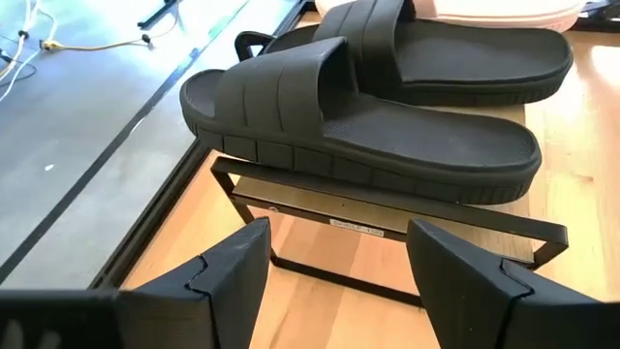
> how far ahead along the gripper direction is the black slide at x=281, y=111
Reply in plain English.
Around 78mm forward.
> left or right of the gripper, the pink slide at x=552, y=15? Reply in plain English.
Right for the pink slide at x=552, y=15.
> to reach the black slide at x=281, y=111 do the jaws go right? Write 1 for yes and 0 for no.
0
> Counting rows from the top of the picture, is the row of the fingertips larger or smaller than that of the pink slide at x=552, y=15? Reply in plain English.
The row number is larger for the fingertips.
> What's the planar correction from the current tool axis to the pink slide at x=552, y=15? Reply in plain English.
Shift 191mm right and 95mm up.
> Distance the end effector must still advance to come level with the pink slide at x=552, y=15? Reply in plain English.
196mm.
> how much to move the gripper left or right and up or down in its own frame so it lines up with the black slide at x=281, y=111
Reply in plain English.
Move 28mm left and 31mm up.
